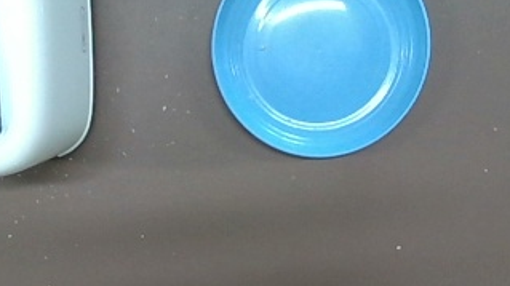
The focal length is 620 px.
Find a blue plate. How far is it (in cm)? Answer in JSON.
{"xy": [320, 37], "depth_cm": 57.5}
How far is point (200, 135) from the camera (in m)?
0.597
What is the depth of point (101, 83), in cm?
58.5
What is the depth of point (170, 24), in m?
0.576
